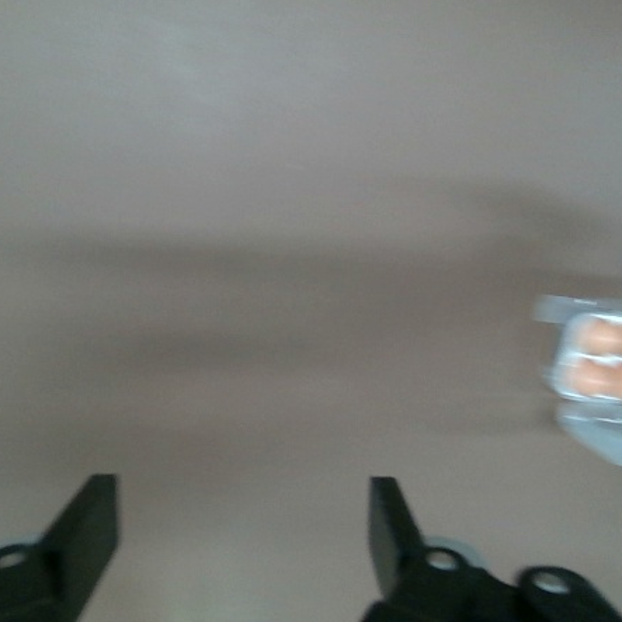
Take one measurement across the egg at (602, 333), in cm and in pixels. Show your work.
Real size ≈ 3.8 cm
Endpoints: (596, 354), (607, 321)
Size in pixels = sqrt((607 - 596)^2 + (354 - 321)^2) = 35 px
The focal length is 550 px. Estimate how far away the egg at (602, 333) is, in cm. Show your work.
Distance from the camera = focal length * real size / size in pixels = 550 * 3.8 / 35 = 59.7 cm
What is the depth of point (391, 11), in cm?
50.2
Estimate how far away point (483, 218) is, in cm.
56.6
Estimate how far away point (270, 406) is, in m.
0.586
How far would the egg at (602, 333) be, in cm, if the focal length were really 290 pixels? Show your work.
Distance from the camera = focal length * real size / size in pixels = 290 * 3.8 / 35 = 31.5 cm
